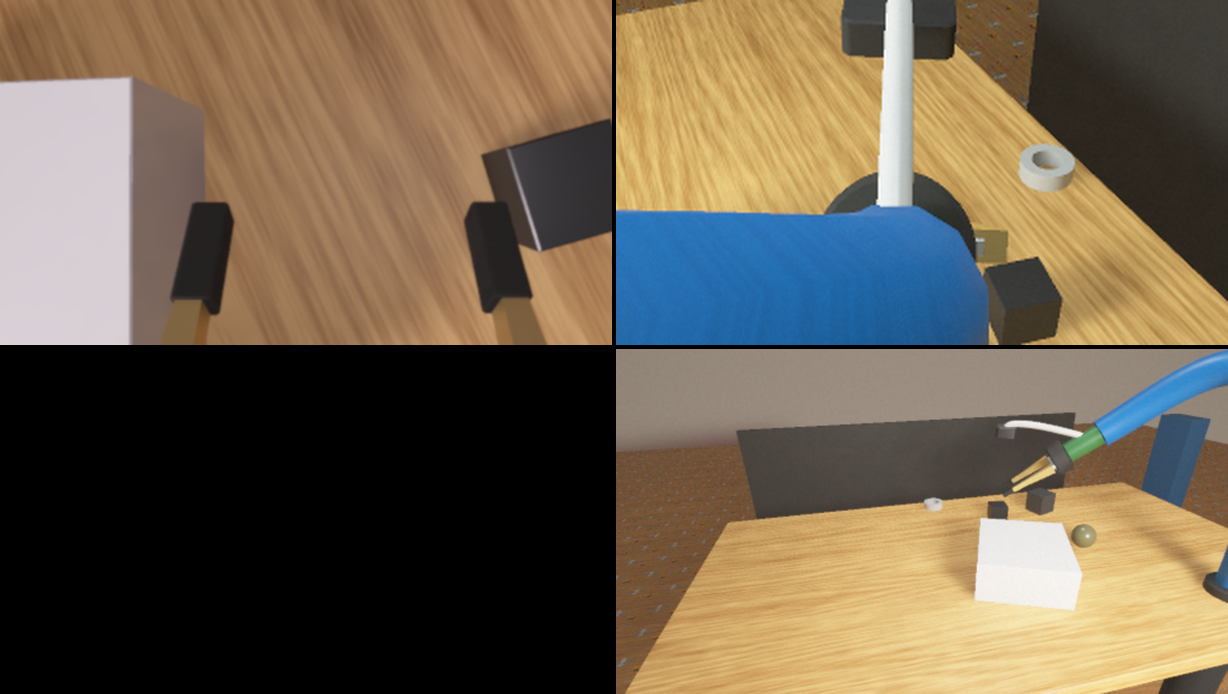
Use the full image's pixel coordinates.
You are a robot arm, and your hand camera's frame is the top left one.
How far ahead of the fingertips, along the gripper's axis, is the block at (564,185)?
Something like 4.5 centimetres.

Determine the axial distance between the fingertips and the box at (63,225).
Close to 2.1 centimetres.

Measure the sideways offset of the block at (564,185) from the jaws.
Close to 9.3 centimetres right.

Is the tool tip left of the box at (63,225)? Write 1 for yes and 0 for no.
0

